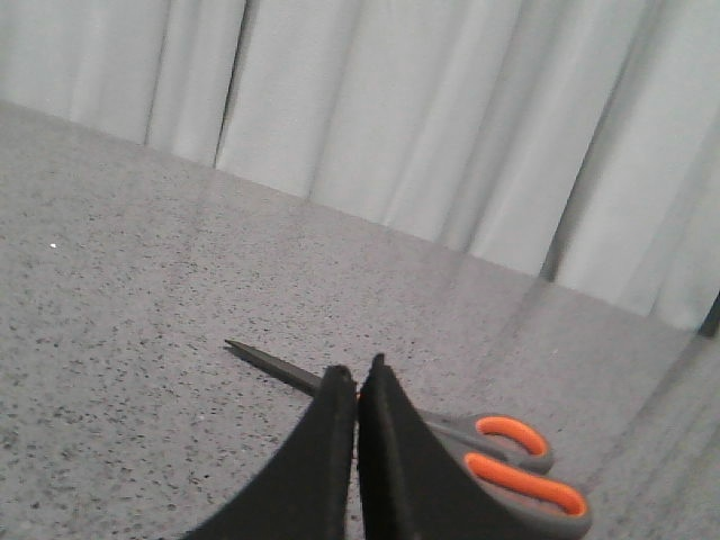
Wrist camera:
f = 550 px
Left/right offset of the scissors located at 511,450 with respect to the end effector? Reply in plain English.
About 8.0 cm to the right, I think.
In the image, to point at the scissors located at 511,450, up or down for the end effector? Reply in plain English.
The gripper should go down.
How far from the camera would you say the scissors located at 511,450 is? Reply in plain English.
I'd say 28.8 cm.
